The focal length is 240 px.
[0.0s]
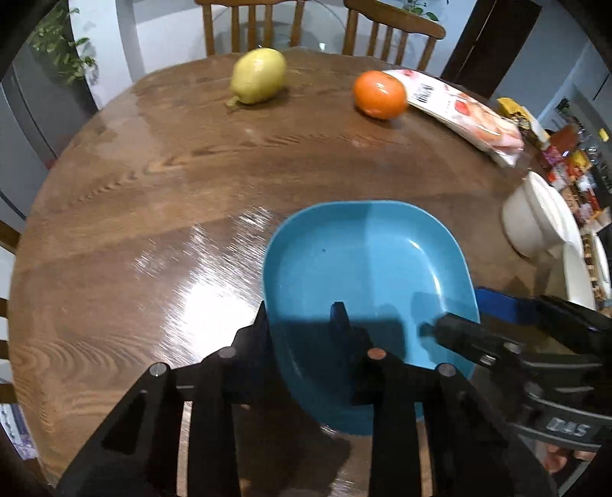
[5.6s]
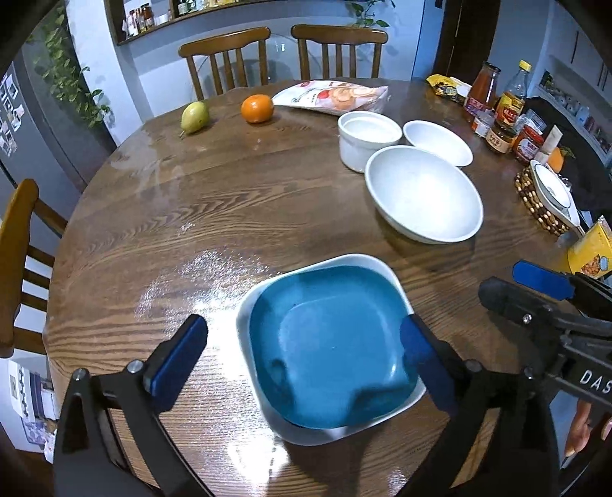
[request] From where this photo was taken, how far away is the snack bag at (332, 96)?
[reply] 35.8 cm
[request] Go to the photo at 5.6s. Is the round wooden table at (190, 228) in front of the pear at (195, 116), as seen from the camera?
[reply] yes
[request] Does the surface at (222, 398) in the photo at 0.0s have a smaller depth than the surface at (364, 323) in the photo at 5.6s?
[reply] yes
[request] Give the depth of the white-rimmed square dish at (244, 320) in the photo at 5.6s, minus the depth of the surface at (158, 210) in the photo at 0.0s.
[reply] 3.1 cm
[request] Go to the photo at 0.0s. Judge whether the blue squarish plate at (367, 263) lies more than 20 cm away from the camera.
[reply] no
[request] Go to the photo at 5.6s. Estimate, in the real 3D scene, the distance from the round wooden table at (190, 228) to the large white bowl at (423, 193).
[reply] 29.7 cm
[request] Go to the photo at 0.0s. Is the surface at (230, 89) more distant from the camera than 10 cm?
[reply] yes
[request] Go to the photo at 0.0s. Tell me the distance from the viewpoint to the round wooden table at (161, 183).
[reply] 15.7 cm
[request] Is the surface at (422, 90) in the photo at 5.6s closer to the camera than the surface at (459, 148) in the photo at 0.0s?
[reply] no
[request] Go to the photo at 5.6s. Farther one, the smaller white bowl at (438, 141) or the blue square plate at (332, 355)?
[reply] the smaller white bowl
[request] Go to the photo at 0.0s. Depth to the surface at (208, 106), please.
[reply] 20.3 cm
